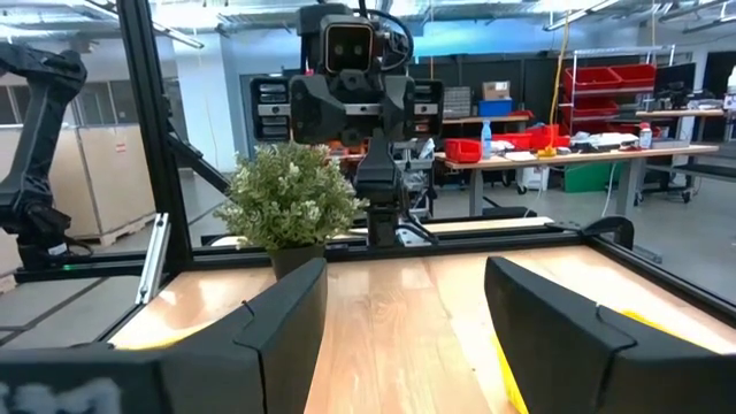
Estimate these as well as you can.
distance gripper fingertips→the plant?
=> approx. 372 mm
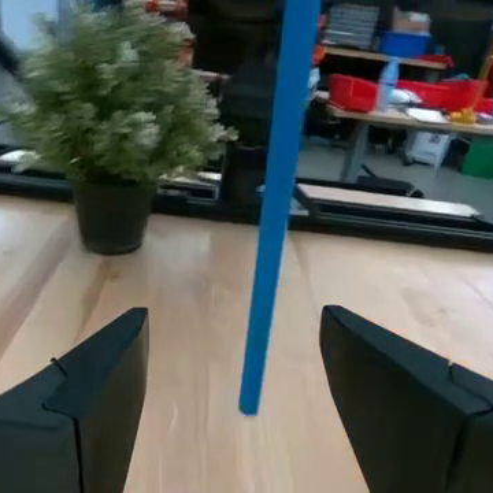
distance gripper fingertips→the plant?
=> approx. 270 mm
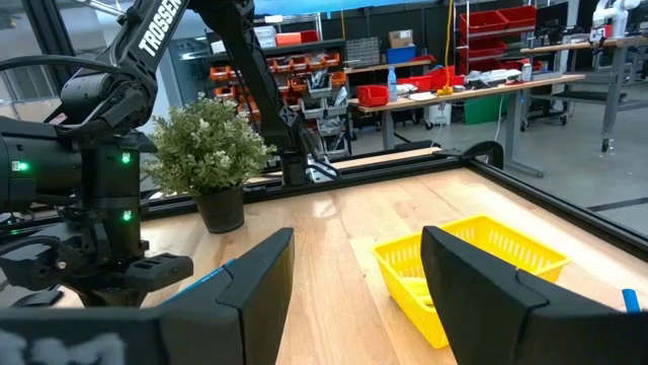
distance gripper fingertips→the yellow basket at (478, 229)?
=> approx. 322 mm
